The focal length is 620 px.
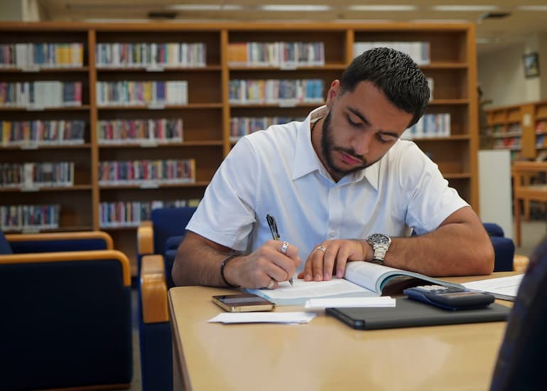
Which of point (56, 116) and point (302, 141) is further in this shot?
point (56, 116)

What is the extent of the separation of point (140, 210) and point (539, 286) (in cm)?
572

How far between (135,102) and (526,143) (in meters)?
11.1

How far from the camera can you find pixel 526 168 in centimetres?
799

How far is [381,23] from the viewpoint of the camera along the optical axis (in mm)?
6035

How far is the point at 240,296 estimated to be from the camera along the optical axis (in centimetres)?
115

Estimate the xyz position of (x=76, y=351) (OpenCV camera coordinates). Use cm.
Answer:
(-86, 68, 272)

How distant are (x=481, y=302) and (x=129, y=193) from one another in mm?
5318

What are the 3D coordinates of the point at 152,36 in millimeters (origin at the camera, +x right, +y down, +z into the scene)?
(-1154, -1513, 5953)

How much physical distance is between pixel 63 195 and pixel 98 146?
0.60 m

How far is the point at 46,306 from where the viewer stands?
8.79ft

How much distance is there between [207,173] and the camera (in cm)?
610

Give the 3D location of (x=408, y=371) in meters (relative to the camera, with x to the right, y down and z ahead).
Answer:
(0.15, 0.20, 0.72)

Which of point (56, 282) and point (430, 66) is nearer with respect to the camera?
point (56, 282)

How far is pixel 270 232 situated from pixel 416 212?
1.37 ft

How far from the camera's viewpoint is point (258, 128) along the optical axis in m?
5.96

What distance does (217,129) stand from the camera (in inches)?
239

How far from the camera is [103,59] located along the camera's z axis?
18.8ft

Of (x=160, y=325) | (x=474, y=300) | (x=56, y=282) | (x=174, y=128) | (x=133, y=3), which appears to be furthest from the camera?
(x=133, y=3)

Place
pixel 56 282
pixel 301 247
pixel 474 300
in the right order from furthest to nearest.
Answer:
pixel 56 282, pixel 301 247, pixel 474 300

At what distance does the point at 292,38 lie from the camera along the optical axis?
6.13 m

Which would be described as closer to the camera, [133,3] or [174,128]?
[174,128]

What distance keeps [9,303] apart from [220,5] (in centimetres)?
801
